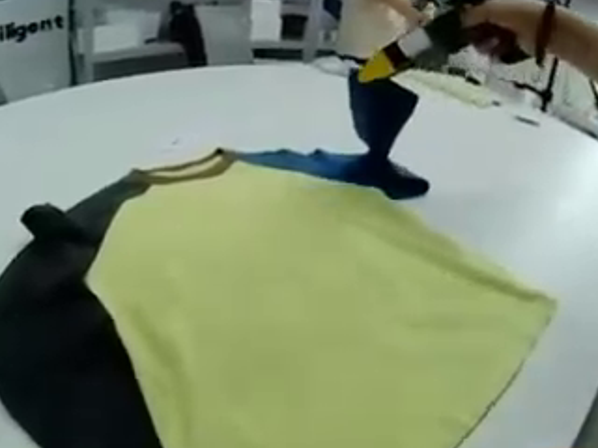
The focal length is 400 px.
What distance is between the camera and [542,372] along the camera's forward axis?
26.7cm

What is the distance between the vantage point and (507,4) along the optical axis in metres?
0.306

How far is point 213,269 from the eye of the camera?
32.0 centimetres

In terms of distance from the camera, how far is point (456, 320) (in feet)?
1.009

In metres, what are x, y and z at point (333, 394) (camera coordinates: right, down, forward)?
(0.022, 0.107, 0.233)

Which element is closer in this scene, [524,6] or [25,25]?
[524,6]

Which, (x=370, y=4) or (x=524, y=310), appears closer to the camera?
(x=524, y=310)

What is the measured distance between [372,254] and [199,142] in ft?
1.104

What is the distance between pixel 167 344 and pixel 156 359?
0.015 metres

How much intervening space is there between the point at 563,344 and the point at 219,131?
56.0cm

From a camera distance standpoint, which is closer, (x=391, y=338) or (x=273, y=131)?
(x=391, y=338)

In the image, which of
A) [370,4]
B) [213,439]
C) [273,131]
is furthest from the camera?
[370,4]

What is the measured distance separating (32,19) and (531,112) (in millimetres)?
2801

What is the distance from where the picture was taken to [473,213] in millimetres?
494

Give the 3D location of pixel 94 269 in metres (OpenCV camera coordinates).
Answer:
(-0.170, 0.033, 0.297)

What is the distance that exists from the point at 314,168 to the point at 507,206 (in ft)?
0.959

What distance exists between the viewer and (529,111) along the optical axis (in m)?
1.533

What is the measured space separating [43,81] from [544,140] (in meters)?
2.662

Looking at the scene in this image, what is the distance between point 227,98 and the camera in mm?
820

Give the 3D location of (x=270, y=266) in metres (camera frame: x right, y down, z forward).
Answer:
(-0.025, 0.035, 0.335)

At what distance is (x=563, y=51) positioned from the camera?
11.99 inches

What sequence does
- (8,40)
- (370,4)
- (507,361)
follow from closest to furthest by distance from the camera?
(507,361) → (370,4) → (8,40)

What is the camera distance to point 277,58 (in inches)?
105.42
